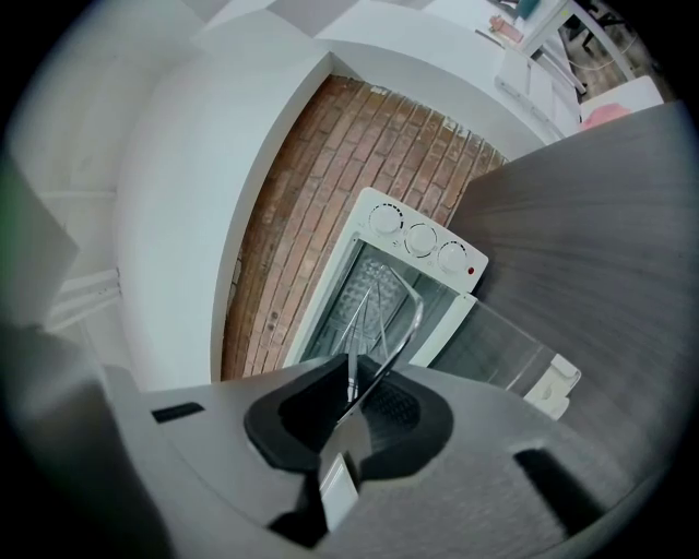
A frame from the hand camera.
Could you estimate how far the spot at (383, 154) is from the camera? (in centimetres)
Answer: 50.2 cm
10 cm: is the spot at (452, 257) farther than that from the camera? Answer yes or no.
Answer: yes
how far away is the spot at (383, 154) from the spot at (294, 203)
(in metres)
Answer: 0.373 m
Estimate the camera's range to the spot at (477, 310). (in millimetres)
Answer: 251 mm
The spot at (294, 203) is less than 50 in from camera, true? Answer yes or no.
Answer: yes
